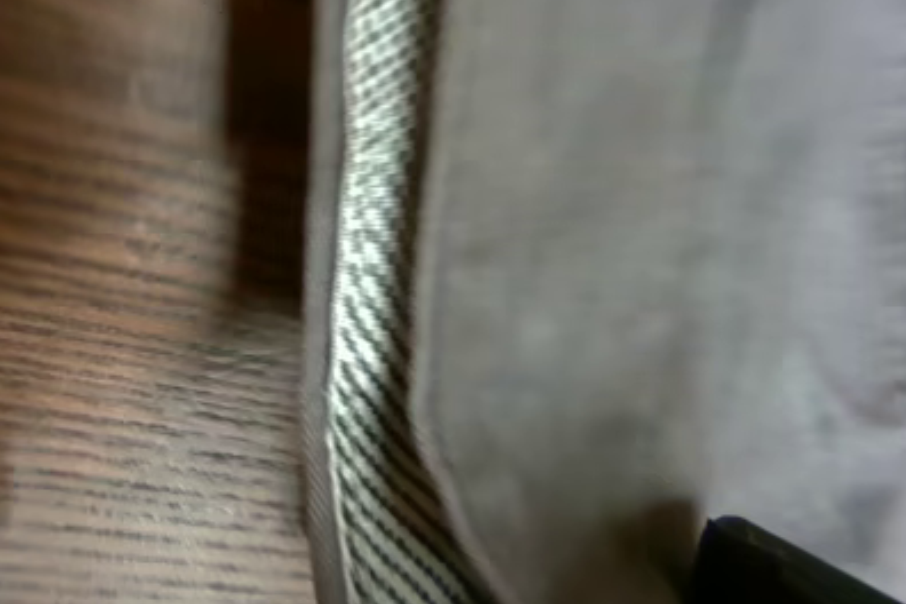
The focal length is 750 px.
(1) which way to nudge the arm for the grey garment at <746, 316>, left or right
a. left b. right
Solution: b.
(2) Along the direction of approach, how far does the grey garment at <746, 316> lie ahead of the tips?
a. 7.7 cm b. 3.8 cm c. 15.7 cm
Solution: b.
